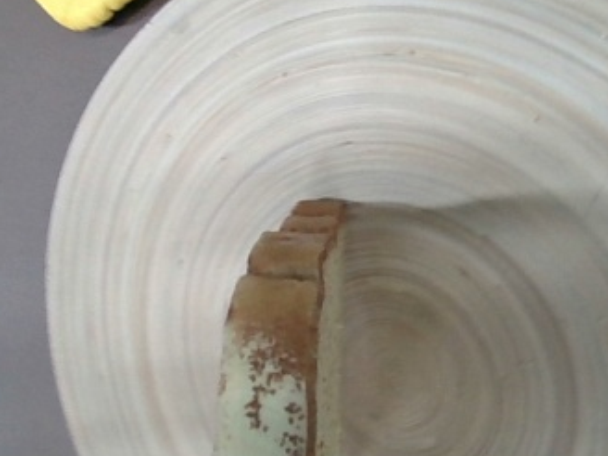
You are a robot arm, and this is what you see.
> Which of the surface at x=438, y=421 and the surface at x=594, y=380 is at the greater distance from the camera?
My answer is the surface at x=438, y=421.
> checking depth order, the surface at x=243, y=449 or the surface at x=78, y=286 nearer the camera?
Should be the surface at x=243, y=449.
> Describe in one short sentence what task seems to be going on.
The gripper seems to be placing something that looks like bread on a plate, or picking it up.
> What's the depth of the spot at x=277, y=351 in this frame, in mm? Roughly is fine.
I'd say 123 mm.
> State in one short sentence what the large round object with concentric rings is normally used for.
It is normally used for holding or serving food.
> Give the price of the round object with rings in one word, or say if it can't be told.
Unknown
